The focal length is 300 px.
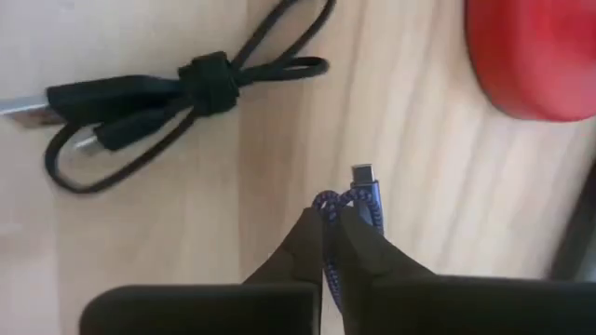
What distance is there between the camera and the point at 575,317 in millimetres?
36

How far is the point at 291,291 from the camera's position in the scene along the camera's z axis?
1.37 inches

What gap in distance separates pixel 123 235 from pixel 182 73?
72mm

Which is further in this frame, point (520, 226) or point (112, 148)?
point (520, 226)

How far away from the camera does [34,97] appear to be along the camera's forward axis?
0.101 meters

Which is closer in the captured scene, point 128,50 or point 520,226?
point 128,50

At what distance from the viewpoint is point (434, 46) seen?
0.511 ft

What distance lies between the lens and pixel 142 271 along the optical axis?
0.133 metres

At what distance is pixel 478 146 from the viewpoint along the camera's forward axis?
7.46 inches

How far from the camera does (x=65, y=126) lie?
102mm

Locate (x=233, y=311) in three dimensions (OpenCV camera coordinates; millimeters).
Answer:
(-7, 16, 35)

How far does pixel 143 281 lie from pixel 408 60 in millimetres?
165

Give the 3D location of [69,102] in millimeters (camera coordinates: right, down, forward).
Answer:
(-70, -21, 93)

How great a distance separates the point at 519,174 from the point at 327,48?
0.176 m

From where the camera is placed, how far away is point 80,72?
10.4 centimetres

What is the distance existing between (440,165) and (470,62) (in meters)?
0.060

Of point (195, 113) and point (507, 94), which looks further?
point (507, 94)
